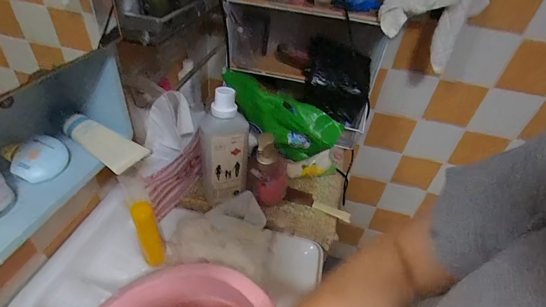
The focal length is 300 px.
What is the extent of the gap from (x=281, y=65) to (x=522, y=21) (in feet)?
2.222

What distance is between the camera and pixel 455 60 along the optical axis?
33.42 inches

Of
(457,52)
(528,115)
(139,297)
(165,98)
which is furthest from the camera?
(528,115)

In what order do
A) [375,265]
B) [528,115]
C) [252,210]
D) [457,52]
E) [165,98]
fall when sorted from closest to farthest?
[375,265] < [165,98] < [252,210] < [457,52] < [528,115]

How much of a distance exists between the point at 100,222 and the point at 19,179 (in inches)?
11.37

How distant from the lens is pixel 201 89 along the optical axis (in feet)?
2.941

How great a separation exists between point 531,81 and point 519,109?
0.337ft

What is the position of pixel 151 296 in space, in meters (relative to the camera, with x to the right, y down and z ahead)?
(-0.201, 0.235, 0.493)

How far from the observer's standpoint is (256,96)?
63.5cm

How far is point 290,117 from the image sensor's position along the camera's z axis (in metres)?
0.638

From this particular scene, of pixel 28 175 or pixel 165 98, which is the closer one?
pixel 28 175

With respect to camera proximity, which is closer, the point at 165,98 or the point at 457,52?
the point at 165,98

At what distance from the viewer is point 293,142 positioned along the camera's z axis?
669mm

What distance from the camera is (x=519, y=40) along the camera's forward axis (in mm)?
866

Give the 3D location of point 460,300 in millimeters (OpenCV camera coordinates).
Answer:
(153, 120, 245)

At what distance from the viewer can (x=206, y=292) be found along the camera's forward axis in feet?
1.627

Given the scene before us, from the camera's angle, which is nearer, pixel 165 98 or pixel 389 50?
pixel 165 98

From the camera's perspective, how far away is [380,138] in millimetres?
1246

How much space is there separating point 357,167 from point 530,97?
0.626 meters

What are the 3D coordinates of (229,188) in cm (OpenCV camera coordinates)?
(-9.8, 7.9, 67.0)

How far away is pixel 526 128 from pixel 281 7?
93.6 cm

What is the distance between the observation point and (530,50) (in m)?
0.902

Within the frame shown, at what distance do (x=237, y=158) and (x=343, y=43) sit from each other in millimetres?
434
